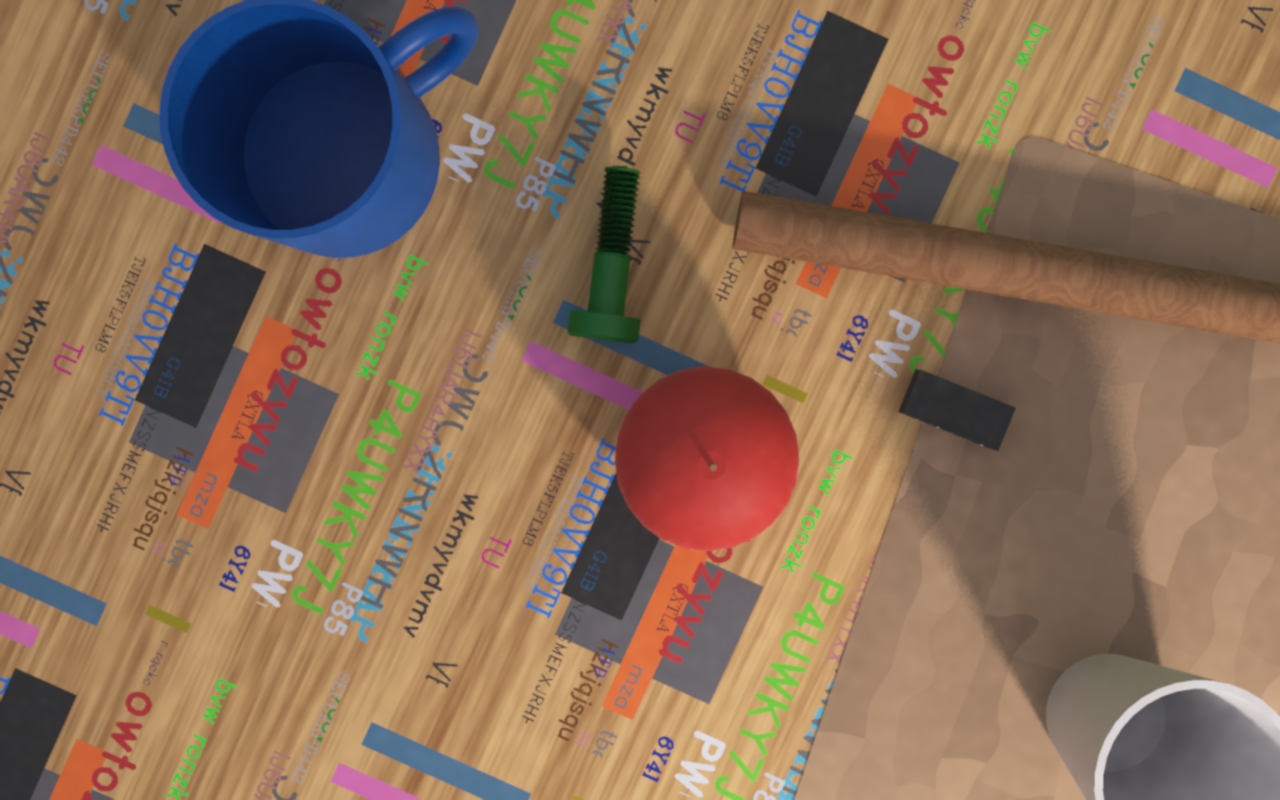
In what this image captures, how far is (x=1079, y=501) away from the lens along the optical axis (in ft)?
1.89

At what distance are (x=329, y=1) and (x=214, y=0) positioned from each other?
0.05 meters

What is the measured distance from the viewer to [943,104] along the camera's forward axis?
1.869 feet

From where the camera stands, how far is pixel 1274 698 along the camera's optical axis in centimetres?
58.0

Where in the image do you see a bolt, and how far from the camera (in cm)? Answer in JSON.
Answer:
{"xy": [611, 264], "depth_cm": 54.8}

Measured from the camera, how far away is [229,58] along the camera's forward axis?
1.655ft

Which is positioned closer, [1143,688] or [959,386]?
[1143,688]

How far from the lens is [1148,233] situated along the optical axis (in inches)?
22.51

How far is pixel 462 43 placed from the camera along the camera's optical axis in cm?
52.2

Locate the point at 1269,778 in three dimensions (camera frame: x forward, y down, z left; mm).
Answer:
(502, 144, -240)

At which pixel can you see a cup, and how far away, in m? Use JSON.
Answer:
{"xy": [1163, 735], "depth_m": 0.575}

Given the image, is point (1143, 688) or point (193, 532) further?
point (193, 532)

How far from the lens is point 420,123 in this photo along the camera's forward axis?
1.702ft

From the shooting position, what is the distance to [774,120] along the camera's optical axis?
1.868 feet

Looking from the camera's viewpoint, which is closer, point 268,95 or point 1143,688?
point 1143,688

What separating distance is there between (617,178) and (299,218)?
139mm

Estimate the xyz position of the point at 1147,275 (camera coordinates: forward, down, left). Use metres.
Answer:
(0.548, -0.052, -0.212)

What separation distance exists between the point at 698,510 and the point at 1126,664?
0.632ft

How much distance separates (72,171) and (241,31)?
130 millimetres
